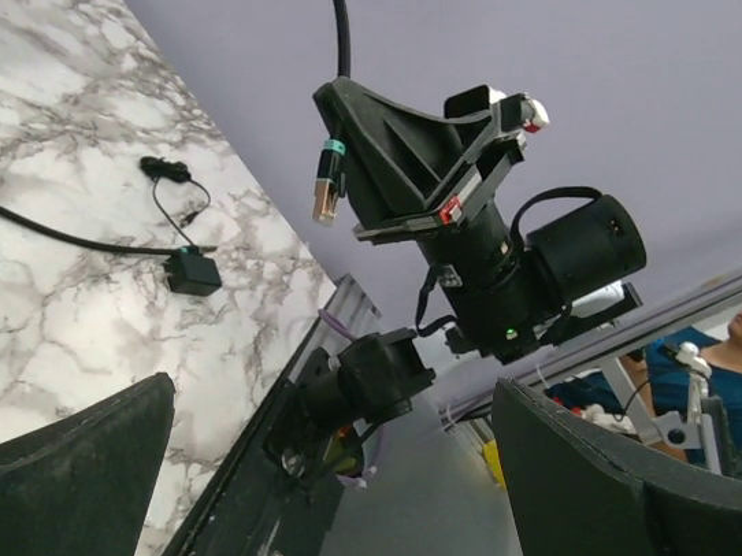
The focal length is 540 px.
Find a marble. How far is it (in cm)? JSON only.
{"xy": [44, 91], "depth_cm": 51.2}
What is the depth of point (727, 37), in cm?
61.7
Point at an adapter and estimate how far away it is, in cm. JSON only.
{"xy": [193, 275], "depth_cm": 52.6}
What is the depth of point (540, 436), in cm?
11.4
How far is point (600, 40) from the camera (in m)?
0.645
